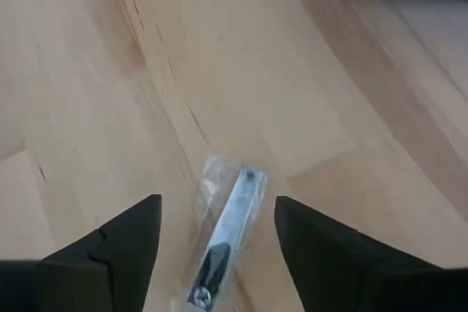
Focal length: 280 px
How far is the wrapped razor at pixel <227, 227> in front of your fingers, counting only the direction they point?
Approximately 3.0 centimeters.
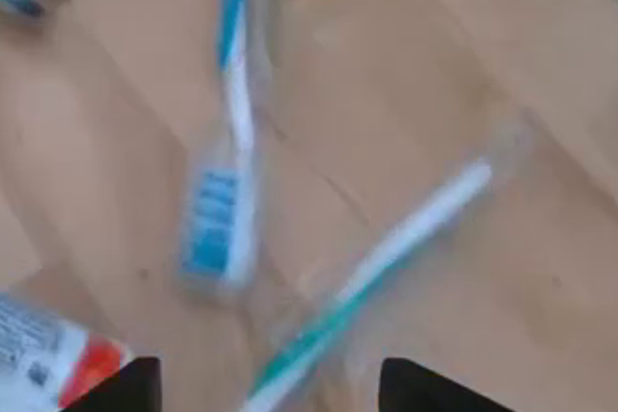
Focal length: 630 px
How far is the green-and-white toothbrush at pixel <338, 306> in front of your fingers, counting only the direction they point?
Approximately 6.0 centimeters.
